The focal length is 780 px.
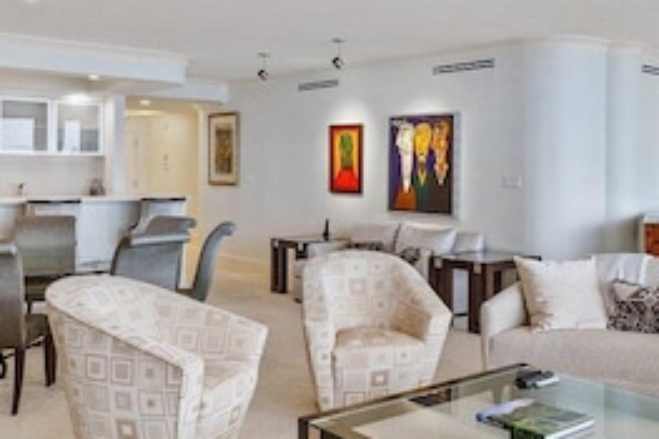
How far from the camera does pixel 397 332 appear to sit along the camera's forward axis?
169 inches

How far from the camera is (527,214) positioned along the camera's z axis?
6649 mm

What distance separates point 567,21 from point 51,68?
466cm

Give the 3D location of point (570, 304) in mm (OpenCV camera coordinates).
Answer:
(1314, 469, 4097)

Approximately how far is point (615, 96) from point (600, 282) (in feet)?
10.3

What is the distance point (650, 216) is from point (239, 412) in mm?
4591

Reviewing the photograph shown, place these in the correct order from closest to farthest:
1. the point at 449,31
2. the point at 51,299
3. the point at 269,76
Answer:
the point at 51,299, the point at 449,31, the point at 269,76

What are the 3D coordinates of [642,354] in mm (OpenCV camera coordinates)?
(1528, 668, 3613)

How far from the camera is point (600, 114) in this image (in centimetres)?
665

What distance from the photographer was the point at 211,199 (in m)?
10.8

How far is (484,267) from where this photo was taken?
6141 mm

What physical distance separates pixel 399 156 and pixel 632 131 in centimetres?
234

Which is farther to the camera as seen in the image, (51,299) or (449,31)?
(449,31)

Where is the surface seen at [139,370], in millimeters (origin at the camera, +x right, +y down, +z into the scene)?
(-702, 576, 3308)

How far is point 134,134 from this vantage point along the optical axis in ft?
45.4

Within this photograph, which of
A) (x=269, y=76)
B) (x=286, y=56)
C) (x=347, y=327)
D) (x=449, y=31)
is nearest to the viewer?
(x=347, y=327)

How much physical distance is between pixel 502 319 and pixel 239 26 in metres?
3.37

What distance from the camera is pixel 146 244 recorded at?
16.3 feet

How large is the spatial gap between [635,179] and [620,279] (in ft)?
10.2

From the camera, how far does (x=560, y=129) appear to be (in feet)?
21.3

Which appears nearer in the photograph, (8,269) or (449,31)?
(8,269)

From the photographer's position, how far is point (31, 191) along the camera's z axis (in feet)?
31.6
